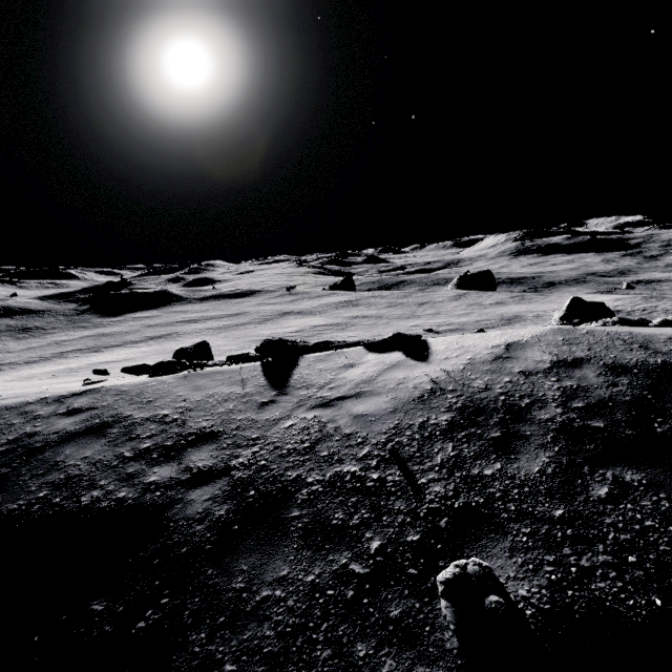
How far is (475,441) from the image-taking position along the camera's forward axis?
429 centimetres

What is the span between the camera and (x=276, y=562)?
10.8 feet

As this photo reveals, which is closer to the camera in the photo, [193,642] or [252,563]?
[193,642]

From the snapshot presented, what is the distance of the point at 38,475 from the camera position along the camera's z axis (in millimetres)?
5047

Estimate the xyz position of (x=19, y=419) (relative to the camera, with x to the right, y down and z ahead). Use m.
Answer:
(-6.32, 1.67, 6.71)

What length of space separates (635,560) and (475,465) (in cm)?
151

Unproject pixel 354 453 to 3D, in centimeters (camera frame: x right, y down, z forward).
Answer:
(25, 157, 449)

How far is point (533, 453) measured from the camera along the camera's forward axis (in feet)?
12.9

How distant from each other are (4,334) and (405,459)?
10459 centimetres

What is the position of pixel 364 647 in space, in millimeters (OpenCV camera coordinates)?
(219, 2358, 2545)

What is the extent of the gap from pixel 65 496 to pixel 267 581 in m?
3.36

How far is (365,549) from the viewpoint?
3223 mm

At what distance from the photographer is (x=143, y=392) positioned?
24.3ft

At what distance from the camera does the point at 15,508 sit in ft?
14.6

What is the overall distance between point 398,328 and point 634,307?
3464 centimetres

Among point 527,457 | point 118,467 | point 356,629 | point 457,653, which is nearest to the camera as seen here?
point 457,653

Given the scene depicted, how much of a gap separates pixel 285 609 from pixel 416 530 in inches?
53.9

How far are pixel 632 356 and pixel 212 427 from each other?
7110 millimetres

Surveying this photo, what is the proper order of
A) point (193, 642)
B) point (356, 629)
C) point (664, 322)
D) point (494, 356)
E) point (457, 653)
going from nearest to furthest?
point (457, 653), point (356, 629), point (193, 642), point (494, 356), point (664, 322)

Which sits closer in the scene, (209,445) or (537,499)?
(537,499)

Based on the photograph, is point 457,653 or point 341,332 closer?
point 457,653

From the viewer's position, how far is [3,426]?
256 inches

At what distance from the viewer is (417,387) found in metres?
5.70
